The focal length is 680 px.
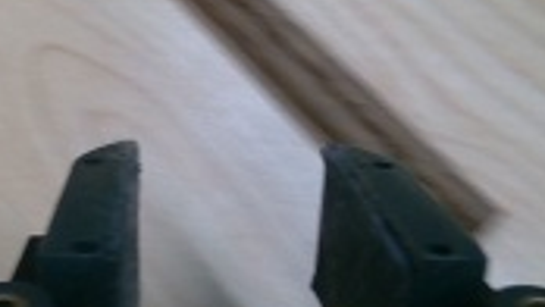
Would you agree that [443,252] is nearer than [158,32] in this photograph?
Yes

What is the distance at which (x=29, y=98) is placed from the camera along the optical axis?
0.470ft

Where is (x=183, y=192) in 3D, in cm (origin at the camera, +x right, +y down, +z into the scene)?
(-1.8, 0.8, 13.8)

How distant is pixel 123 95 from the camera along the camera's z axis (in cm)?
14.7

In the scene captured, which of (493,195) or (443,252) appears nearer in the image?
(443,252)

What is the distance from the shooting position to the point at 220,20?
15.7cm

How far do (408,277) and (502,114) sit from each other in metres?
0.09

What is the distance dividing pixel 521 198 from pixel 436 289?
82 millimetres

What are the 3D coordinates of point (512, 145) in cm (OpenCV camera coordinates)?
(5.1, -0.1, 15.5)

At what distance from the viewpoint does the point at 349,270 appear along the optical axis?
0.09m

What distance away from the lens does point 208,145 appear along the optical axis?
0.473ft

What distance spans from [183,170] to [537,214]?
73mm

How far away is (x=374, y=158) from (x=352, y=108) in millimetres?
50

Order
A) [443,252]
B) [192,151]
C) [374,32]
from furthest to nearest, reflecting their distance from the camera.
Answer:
[374,32] > [192,151] > [443,252]

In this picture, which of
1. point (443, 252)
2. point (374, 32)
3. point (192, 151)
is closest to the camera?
point (443, 252)

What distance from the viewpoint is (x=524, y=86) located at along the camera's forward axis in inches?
6.43

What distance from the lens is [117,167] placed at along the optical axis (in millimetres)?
92

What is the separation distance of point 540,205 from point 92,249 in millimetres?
107

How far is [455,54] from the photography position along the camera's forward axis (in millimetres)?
165

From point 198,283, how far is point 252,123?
0.123 ft

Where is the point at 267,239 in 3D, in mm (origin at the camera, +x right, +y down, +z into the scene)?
(-1, 17, 137)

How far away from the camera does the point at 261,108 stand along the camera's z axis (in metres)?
0.15
